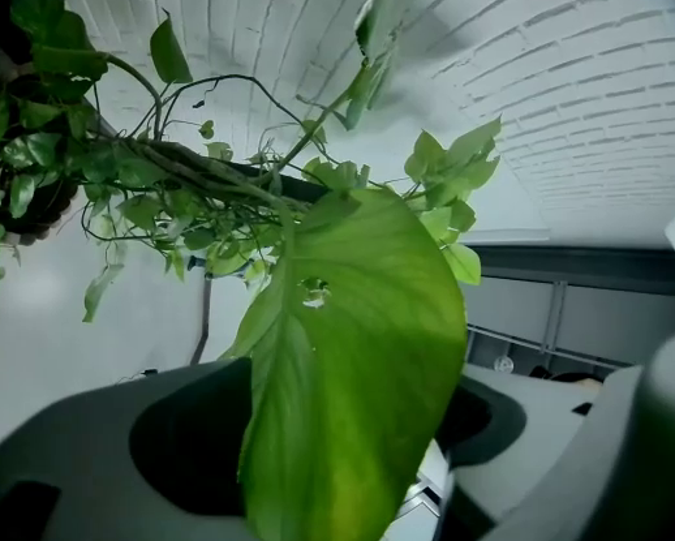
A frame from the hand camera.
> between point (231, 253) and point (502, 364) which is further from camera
Point (502, 364).
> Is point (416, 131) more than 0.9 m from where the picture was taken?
No.
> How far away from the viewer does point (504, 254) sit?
1.91 m.
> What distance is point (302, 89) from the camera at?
0.45 m.
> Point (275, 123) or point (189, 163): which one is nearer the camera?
Point (189, 163).
